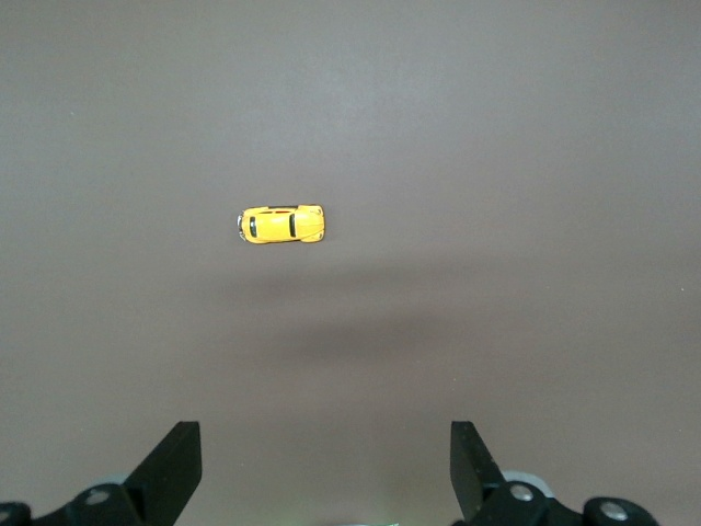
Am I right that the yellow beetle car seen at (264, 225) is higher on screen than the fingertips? yes
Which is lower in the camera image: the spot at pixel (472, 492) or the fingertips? the spot at pixel (472, 492)
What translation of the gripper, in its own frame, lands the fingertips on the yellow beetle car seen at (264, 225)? 10.1 cm left / 8.3 cm up / 36.9 cm forward
